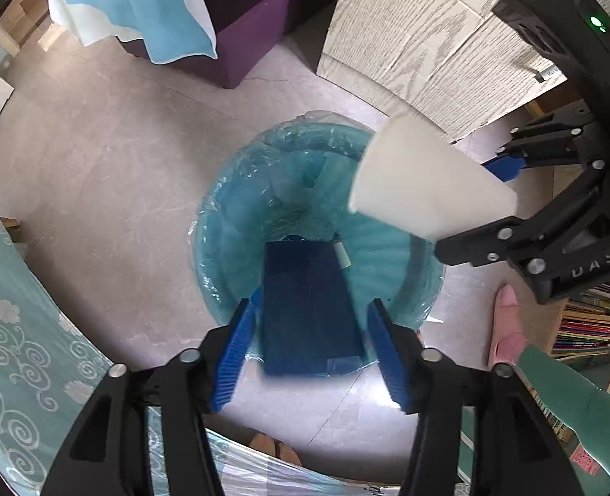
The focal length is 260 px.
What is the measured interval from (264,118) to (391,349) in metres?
0.507

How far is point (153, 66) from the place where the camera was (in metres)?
0.443

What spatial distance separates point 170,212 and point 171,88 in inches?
11.80

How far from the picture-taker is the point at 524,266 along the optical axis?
0.060 metres

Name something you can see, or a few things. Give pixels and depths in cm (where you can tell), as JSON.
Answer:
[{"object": "pale grey stone-look floor", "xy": [101, 160], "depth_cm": 42.7}, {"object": "purple ottoman", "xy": [243, 39], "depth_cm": 35.7}, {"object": "light wood-grain cabinet", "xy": [427, 47], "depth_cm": 27.7}, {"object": "blue-and-white cloth", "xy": [142, 18]}, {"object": "bookshelf", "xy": [602, 331]}]

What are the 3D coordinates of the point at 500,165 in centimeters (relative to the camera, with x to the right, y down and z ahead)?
(12.2, -5.2, 12.0)

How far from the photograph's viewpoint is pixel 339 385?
0.483 m

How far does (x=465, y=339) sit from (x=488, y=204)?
1.905 feet

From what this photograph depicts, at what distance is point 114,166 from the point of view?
432 mm

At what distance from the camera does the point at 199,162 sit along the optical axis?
45.7 cm

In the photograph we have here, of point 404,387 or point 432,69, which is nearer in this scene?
point 404,387

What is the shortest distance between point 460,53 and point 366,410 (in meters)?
0.712

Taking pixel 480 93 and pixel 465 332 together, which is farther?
pixel 465 332

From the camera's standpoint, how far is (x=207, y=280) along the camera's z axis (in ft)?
0.684

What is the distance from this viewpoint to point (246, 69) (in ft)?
1.490

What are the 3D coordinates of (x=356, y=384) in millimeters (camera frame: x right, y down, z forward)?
(108, 292, 488)

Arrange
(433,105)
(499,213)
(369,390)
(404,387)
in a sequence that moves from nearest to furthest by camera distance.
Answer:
1. (404,387)
2. (499,213)
3. (433,105)
4. (369,390)

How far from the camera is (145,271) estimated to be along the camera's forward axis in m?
0.439
